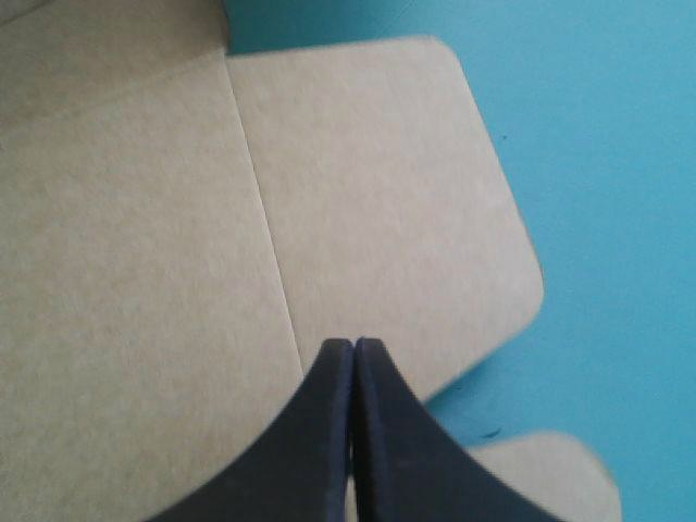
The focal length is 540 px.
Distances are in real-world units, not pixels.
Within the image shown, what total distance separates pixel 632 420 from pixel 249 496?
223 mm

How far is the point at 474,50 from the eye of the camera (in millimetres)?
326

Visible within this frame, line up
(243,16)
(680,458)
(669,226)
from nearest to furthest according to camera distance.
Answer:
(680,458), (669,226), (243,16)

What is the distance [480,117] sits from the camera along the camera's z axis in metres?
0.304

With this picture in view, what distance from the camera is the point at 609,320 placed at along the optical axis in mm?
254

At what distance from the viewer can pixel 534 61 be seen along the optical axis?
321mm

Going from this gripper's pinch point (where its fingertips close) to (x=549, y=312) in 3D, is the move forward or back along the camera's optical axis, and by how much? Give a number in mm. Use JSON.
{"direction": "forward", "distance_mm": 134}

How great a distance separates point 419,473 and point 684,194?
10.71 inches

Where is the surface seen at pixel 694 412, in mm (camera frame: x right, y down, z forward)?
(151, 77, 235)

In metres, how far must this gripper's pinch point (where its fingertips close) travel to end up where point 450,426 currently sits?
0.133

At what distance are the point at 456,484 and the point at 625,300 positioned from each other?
8.82 inches

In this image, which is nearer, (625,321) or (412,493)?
(412,493)

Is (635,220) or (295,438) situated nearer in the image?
(295,438)

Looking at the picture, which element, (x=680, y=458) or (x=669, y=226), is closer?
(x=680, y=458)

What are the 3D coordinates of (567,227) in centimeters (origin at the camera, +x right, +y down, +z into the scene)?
(11.2, -0.4, 27.4)

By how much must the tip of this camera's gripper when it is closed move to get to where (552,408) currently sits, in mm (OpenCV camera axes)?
(89, 44, 116)

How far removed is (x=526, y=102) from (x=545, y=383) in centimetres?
15.7

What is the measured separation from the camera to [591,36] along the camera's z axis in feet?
1.072

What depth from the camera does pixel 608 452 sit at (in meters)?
0.230

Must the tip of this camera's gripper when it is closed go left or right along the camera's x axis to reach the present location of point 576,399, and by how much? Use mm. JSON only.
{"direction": "right", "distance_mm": 100}

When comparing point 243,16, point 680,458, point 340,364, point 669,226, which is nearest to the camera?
point 340,364

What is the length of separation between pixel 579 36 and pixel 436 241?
0.544 ft

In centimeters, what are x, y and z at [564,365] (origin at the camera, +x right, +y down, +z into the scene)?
(9.9, 5.9, 24.6)

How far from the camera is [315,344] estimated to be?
0.245 meters

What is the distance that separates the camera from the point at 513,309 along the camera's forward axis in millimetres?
256

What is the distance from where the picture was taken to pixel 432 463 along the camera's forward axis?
0.073 meters

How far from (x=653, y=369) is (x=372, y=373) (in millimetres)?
198
